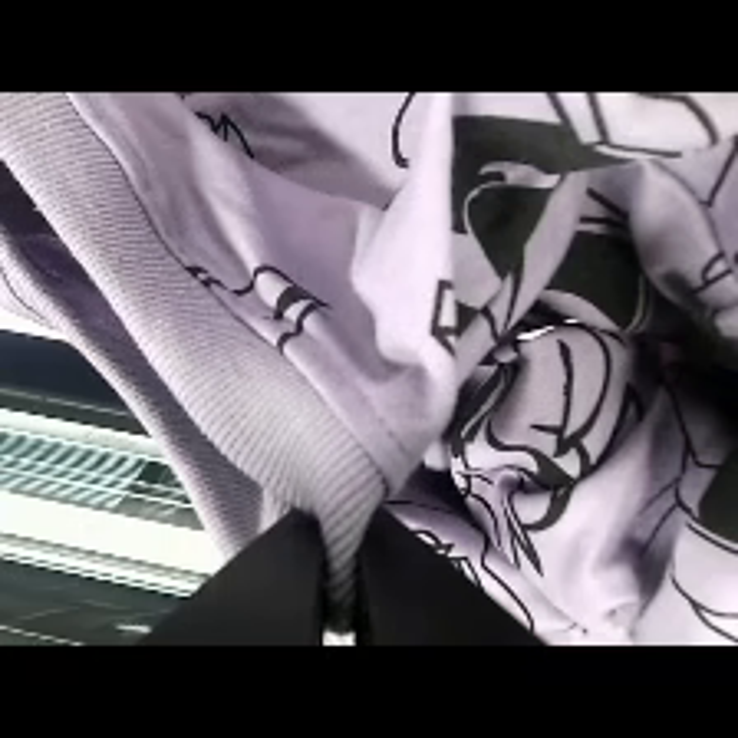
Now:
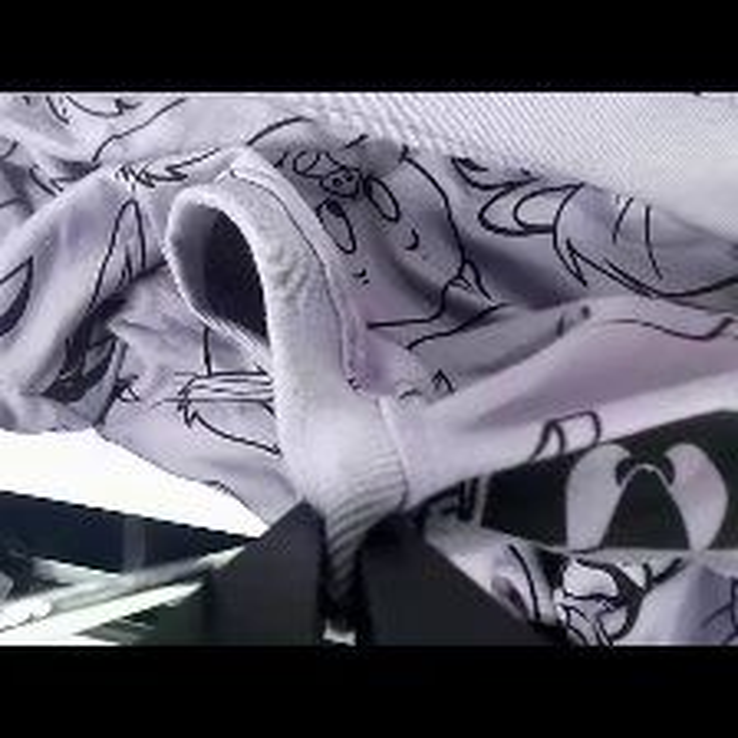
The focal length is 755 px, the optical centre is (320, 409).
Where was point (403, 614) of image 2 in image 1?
on the gripper
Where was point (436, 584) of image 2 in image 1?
on the gripper
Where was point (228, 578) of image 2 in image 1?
on the gripper
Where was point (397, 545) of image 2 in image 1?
on the gripper
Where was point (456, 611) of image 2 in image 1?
on the gripper
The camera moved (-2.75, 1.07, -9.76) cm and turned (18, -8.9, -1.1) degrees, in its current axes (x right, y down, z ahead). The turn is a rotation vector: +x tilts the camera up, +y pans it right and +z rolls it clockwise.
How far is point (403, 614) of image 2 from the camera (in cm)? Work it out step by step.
In image 1: it moves with the camera, so can't triangulate
Depth by eye ≈ 10.7 cm
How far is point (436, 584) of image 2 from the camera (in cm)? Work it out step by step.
In image 1: it moves with the camera, so can't triangulate
Depth by eye ≈ 11.6 cm
